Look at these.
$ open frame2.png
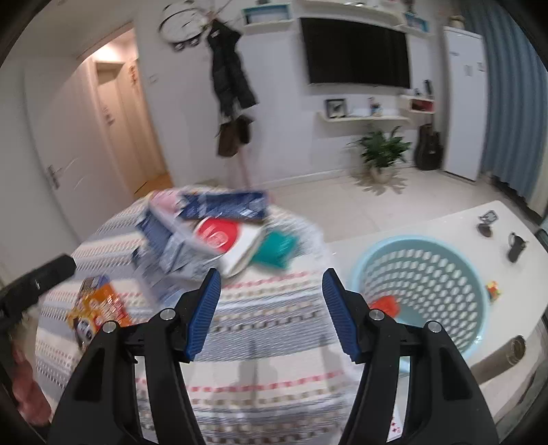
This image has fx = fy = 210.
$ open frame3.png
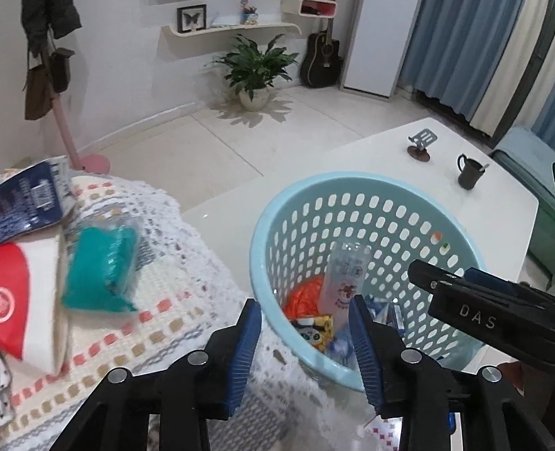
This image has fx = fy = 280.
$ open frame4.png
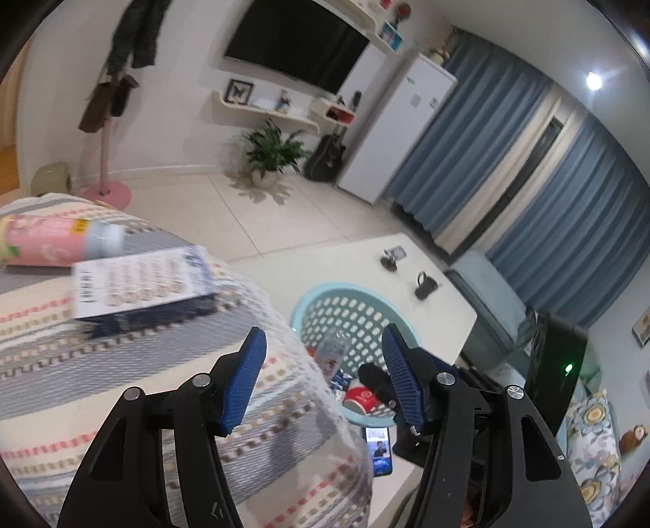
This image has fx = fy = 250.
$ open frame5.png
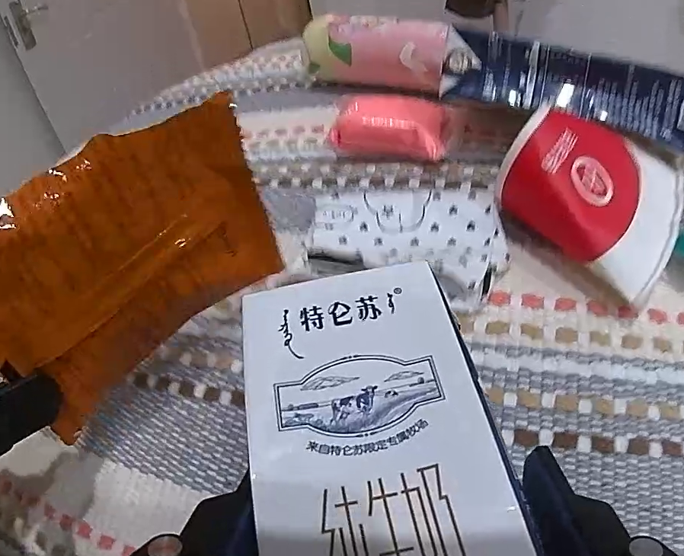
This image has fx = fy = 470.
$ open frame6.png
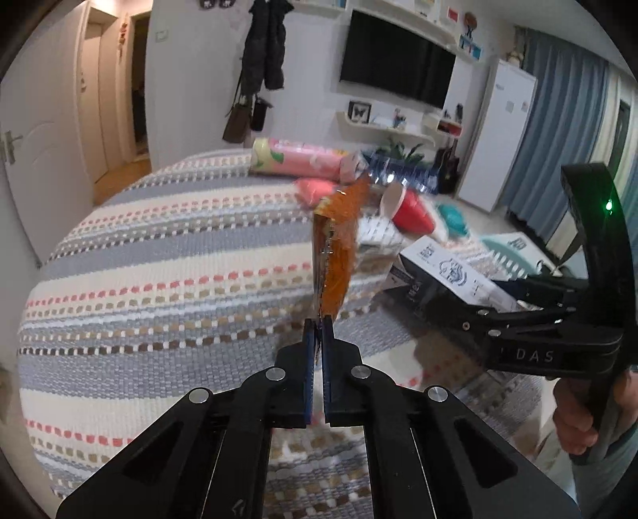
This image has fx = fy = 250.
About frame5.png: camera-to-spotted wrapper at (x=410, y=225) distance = 19.9 cm
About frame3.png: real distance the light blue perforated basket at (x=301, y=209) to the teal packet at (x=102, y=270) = 25.1 cm
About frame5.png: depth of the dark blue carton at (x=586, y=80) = 17.9 cm
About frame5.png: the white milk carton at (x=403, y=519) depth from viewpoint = 8.0 cm
